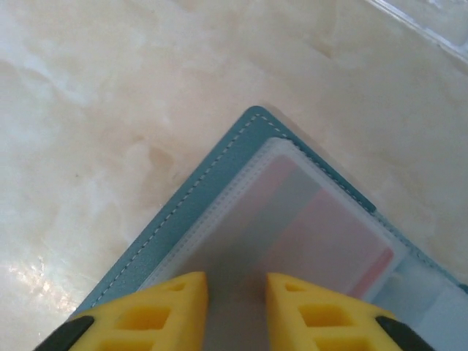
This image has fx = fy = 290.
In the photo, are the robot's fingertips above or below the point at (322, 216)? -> below
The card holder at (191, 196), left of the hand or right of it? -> left
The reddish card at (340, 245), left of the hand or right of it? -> right
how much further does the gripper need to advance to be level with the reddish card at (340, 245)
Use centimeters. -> 0.7 cm
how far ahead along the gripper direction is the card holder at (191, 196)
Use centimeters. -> 2.0 cm
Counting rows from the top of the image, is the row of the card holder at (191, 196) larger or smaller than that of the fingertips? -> smaller
